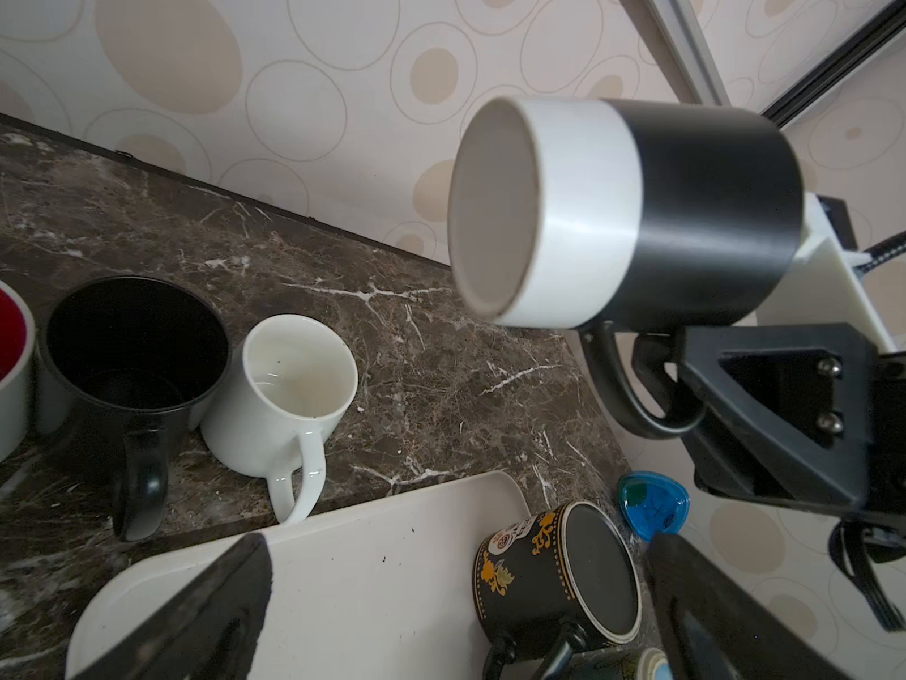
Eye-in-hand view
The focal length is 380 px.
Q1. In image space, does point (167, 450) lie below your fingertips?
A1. No.

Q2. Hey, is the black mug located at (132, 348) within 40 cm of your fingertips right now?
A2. Yes

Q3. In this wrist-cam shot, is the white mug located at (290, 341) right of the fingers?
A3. No

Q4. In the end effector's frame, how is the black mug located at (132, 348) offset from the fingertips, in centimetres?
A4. The fingertips will meet the black mug located at (132, 348) after a gripper-frame move of 21.4 cm to the left, 2.8 cm down and 16.2 cm forward.

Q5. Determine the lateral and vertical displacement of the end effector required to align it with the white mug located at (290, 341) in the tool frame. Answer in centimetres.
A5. To center the white mug located at (290, 341) on the tool axis, the gripper moves 13.2 cm to the left and 4.7 cm down.

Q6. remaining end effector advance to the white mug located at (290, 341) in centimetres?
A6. Along the tool axis, the white mug located at (290, 341) sits beyond the tool tip by 20.9 cm.

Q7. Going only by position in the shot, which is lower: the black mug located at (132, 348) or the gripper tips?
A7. The gripper tips are lower in the shot.

